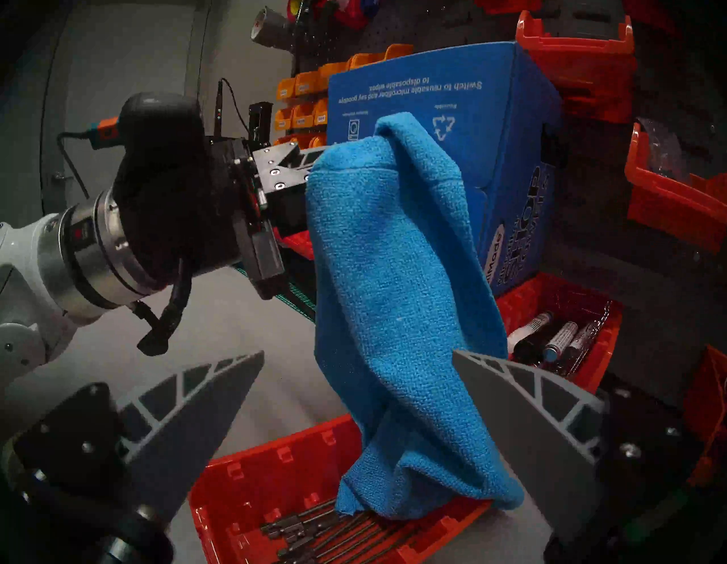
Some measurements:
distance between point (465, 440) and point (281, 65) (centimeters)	135.1
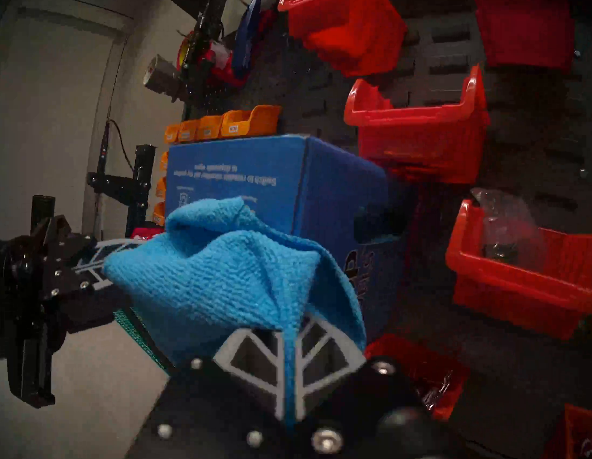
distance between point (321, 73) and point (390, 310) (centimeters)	40.6
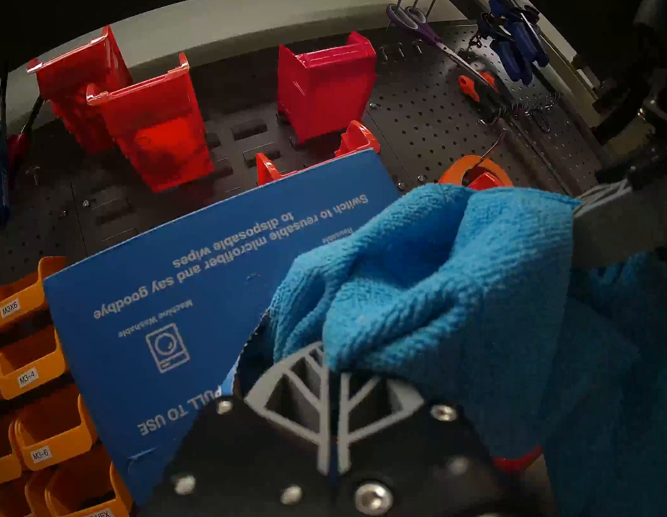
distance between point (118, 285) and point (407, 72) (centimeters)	59.4
